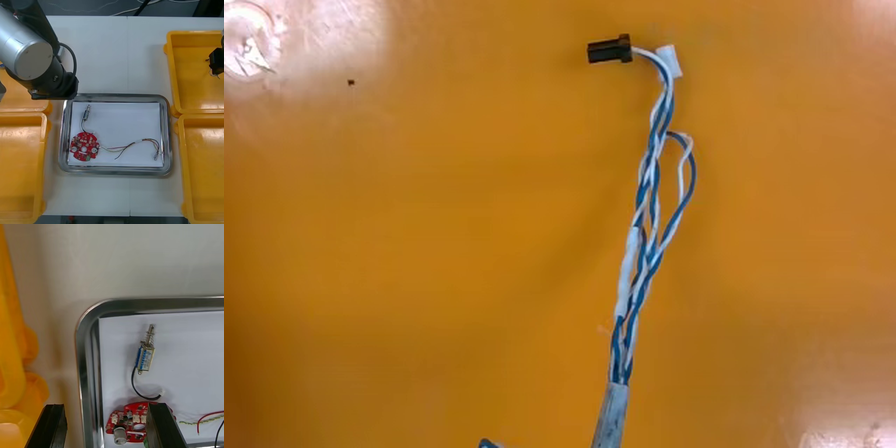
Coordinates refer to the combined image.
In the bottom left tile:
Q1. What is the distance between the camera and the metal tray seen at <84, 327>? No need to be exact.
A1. 17 centimetres

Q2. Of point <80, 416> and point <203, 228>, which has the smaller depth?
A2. point <203, 228>

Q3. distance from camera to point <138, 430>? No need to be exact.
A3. 26 centimetres

